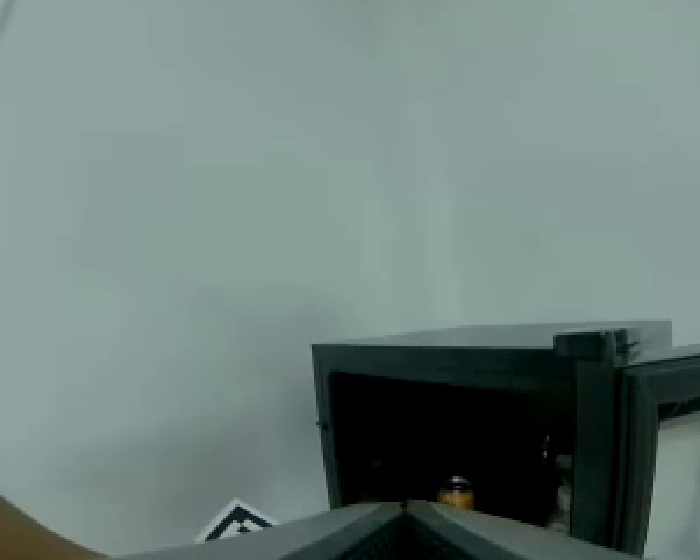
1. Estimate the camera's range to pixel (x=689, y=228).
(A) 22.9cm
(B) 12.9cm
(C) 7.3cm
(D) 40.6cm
D
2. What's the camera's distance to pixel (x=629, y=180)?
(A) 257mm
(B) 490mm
B
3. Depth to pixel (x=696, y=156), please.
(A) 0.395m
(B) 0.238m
A
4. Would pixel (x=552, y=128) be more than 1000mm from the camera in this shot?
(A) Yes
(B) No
B
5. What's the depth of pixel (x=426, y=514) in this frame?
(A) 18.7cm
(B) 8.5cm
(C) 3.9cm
B
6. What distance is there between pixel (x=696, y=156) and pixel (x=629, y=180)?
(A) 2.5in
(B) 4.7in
B
